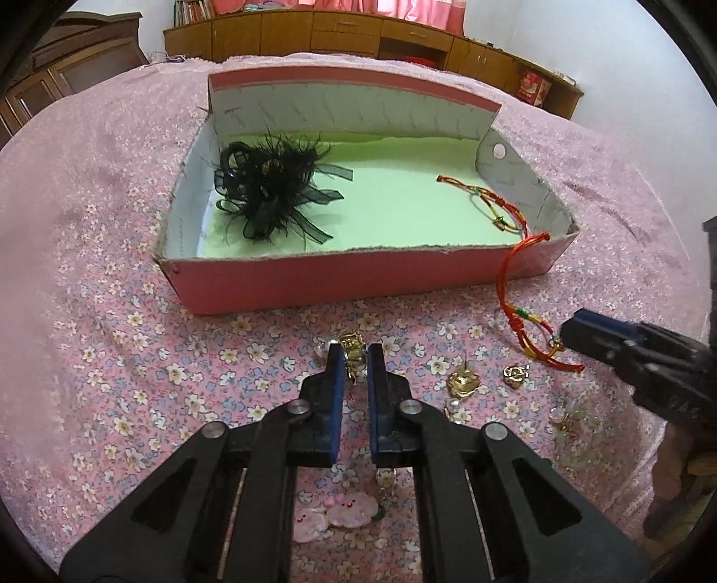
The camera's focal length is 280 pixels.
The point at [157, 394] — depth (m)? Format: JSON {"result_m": 0.105}
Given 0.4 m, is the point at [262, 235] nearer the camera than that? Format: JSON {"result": true}
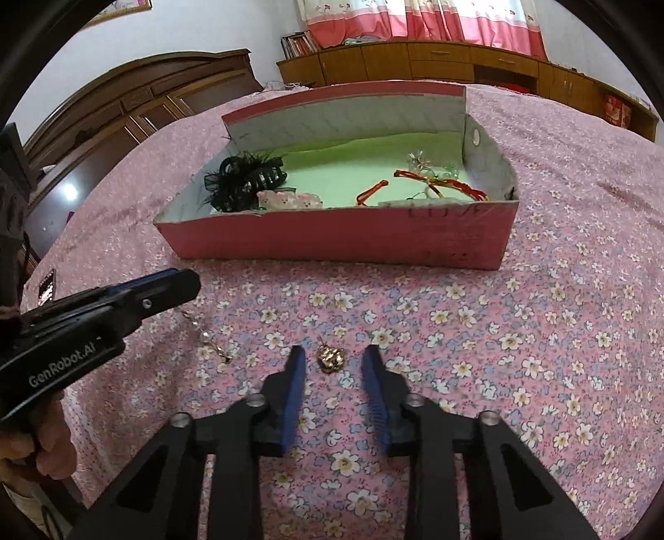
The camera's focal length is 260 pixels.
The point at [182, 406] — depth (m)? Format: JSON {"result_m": 0.124}
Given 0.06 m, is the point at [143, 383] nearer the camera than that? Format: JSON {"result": false}
